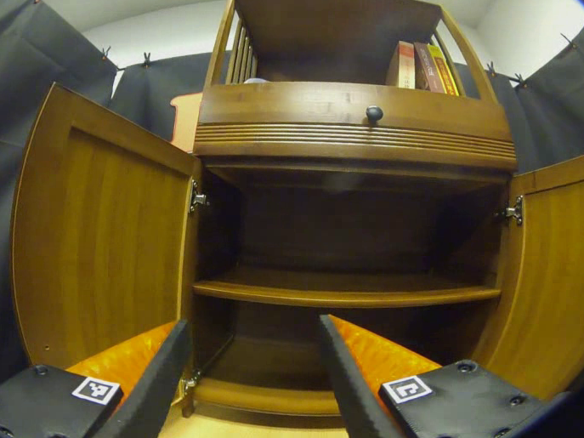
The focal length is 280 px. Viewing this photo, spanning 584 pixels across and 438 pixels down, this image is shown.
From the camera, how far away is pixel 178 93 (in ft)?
3.145

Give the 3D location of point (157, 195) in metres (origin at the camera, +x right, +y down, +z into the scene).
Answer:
(-0.161, -0.031, 0.297)

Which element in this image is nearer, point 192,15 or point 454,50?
point 454,50

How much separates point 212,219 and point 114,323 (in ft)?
0.925

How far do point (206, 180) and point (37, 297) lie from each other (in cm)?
32.2

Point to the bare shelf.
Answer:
(347, 287)

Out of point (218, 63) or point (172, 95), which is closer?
point (218, 63)

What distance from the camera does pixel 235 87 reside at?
0.415m

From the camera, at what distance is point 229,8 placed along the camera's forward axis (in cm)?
49.5

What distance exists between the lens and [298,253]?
2.347 ft

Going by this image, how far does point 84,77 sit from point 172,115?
473 mm

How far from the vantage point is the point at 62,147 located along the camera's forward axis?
0.499ft

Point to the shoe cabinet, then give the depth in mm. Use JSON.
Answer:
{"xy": [355, 135], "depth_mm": 388}

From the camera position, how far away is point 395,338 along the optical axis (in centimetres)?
73.4

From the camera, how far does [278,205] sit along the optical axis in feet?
2.322

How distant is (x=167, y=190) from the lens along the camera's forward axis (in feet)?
1.035

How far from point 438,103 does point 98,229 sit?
0.538m

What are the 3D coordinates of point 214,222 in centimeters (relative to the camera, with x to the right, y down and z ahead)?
(-14.1, 0.8, 48.2)

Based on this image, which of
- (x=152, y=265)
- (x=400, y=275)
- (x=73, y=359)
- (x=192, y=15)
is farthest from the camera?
(x=192, y=15)
